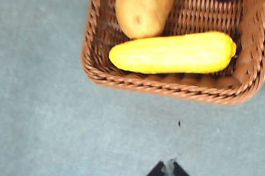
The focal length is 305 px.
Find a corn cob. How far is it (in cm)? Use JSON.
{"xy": [173, 52], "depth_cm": 31.1}
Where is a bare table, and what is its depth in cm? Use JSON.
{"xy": [30, 83], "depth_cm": 41.3}
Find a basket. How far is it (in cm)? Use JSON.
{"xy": [173, 89], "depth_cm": 30.5}
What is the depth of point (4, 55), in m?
0.43
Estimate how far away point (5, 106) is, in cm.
41.9
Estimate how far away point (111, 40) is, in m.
0.35
